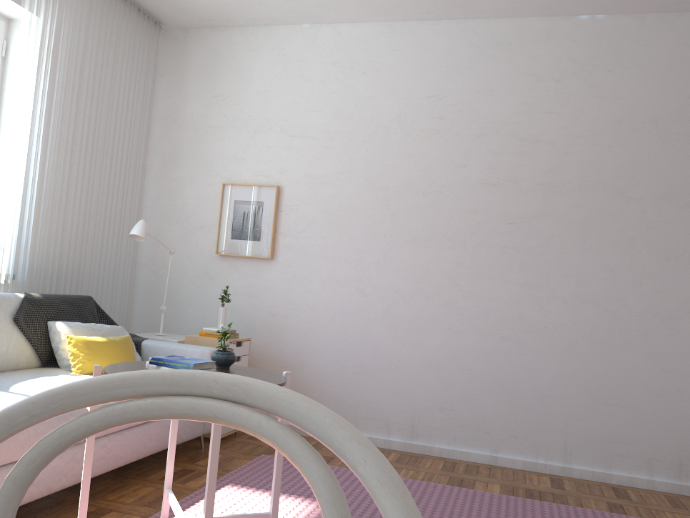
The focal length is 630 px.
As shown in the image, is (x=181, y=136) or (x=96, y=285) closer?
(x=96, y=285)

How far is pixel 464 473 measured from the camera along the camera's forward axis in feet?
12.3

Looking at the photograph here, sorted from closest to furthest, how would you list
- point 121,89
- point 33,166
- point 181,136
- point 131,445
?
point 131,445 < point 33,166 < point 121,89 < point 181,136

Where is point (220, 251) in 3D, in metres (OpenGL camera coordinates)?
(-0.90, 0.06, -4.59)

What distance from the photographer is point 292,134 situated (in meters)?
4.55

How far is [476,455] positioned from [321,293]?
1475 millimetres

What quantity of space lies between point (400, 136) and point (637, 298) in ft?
6.02

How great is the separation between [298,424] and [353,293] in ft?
12.8

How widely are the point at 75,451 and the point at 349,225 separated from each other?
2.37 meters

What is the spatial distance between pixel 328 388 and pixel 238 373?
214cm

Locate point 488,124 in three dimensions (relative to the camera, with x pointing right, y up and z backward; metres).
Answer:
(0.95, 0.88, -4.19)

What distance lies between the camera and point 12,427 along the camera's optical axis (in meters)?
0.47

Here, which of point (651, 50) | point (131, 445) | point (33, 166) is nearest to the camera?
point (131, 445)

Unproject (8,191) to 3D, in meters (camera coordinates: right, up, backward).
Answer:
(-1.86, 0.37, -3.51)

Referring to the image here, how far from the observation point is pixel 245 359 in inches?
165

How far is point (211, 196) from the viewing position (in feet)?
15.4

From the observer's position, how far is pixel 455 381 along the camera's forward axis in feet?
13.5

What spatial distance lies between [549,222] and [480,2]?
1462mm

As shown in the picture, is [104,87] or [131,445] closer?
[131,445]

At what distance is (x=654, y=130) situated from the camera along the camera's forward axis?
154 inches

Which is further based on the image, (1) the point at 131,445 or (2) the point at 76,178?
(2) the point at 76,178

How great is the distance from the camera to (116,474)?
3123 millimetres

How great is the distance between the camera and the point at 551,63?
162 inches
